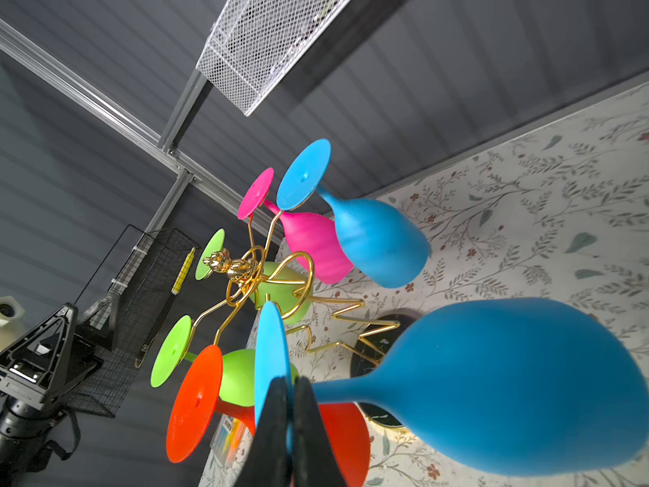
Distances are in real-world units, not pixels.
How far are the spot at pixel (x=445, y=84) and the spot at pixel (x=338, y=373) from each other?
approximately 512 mm
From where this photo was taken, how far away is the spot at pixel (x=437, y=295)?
approximately 455 mm
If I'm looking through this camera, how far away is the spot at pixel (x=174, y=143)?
approximately 754 mm
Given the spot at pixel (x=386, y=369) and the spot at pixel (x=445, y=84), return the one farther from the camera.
the spot at pixel (x=445, y=84)
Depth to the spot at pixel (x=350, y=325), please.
approximately 551 mm
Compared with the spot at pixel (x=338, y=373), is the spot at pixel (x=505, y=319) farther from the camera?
no
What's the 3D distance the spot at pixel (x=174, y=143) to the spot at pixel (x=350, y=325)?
approximately 683 mm
